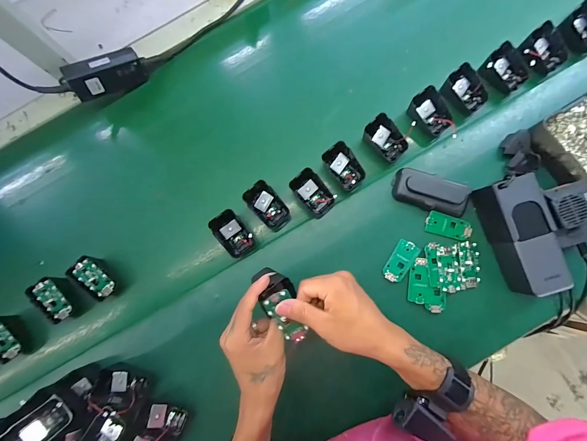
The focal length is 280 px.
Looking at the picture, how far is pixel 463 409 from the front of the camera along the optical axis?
0.295 metres

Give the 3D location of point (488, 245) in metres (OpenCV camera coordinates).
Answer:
(0.285, 0.037, 0.415)

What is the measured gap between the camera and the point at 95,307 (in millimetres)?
441

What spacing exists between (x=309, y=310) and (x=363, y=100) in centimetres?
35.7

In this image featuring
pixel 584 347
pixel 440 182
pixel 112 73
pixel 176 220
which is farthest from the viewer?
pixel 584 347

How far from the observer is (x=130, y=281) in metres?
0.455

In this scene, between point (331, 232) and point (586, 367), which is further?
point (586, 367)

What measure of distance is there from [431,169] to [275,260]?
0.284m

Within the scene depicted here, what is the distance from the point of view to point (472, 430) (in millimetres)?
305

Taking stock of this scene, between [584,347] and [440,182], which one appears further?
[584,347]

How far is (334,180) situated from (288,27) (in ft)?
1.330

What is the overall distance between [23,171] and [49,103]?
0.170 metres

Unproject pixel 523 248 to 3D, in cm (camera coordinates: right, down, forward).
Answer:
(29.9, 3.6, 36.8)

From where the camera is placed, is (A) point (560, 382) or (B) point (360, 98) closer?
(B) point (360, 98)

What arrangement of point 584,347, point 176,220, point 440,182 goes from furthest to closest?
point 584,347
point 176,220
point 440,182

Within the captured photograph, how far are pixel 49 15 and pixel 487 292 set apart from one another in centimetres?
80.5

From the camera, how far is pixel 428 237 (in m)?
0.421

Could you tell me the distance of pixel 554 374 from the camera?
3.320ft

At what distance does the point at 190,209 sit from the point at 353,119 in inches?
15.46

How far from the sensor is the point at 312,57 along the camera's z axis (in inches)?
24.82

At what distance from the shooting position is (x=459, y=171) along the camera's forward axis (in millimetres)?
443

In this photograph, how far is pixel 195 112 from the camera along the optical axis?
595 mm

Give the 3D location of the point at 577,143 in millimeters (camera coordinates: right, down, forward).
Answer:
(414, -112, 414)
